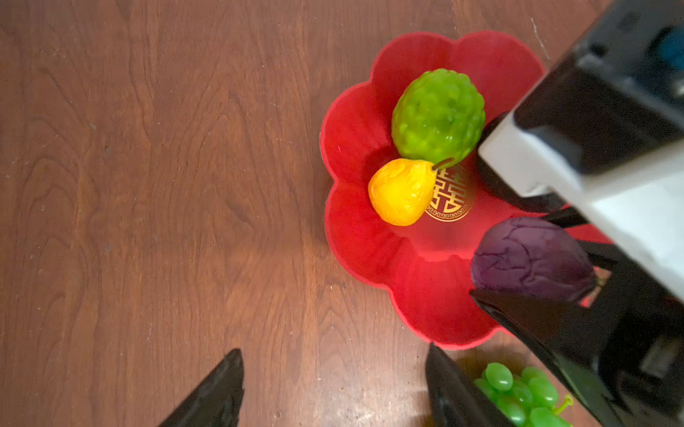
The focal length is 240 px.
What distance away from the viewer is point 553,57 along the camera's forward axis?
0.270m

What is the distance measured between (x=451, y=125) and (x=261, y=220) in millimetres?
179

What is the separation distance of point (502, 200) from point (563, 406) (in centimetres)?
16.6

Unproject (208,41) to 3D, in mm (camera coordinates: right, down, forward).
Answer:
(-135, -174, 252)

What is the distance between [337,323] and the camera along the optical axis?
0.217m

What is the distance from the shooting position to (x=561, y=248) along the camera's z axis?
0.417 ft

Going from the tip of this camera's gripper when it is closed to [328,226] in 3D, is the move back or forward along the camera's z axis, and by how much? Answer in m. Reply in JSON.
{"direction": "forward", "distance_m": 0.086}

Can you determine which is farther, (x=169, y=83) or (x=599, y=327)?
(x=169, y=83)

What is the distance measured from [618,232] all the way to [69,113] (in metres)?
0.401

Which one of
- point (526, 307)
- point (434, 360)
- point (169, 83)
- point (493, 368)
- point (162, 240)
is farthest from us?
point (169, 83)

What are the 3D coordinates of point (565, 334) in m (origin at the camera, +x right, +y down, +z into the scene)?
(0.095, 0.045, 0.099)

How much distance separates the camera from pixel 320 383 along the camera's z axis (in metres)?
0.210

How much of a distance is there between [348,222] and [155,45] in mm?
266

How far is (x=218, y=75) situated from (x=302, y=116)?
0.314 ft

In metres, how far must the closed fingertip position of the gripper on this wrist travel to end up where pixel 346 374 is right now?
0.141

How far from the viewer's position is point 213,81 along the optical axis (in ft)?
0.808

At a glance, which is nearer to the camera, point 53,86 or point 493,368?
point 493,368

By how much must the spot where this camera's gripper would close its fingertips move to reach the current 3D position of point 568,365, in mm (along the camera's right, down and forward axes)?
(95, 5, 3)

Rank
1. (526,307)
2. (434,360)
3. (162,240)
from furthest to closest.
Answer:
(162,240) → (526,307) → (434,360)

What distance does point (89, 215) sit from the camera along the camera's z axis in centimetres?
22.1

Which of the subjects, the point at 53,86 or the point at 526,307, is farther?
the point at 53,86

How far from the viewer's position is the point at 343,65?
25.6cm

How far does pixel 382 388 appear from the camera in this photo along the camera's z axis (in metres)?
0.211

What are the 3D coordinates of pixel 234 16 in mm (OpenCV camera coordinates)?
(-110, -203, 258)

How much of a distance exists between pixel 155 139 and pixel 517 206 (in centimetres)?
34.8

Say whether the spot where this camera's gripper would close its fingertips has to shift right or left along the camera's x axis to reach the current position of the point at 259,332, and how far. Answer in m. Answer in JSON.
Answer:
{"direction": "left", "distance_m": 0.067}

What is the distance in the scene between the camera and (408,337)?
8.60 inches
